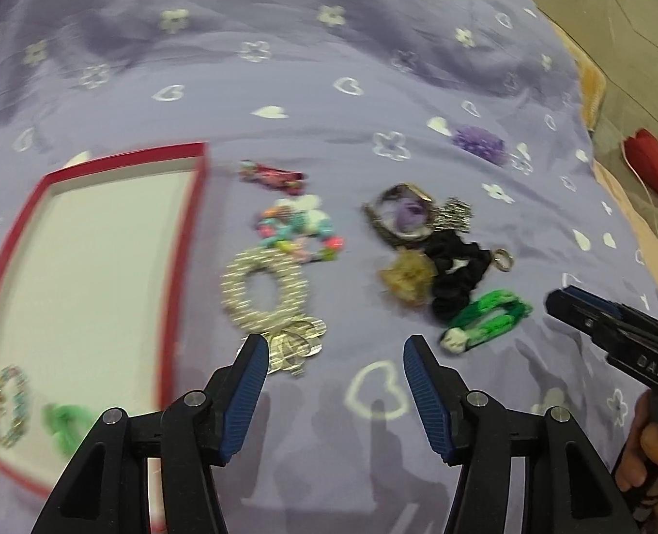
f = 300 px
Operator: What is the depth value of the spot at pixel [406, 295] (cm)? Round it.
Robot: 20 centimeters
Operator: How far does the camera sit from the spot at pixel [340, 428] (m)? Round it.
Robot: 0.15 meters
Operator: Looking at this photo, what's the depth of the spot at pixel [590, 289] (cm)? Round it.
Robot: 25 centimeters
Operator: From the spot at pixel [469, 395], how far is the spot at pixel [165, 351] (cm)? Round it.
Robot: 14 centimeters
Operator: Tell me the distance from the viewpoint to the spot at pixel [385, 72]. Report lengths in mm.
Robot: 400 millimeters
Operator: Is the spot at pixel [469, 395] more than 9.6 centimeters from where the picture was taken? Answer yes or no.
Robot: no
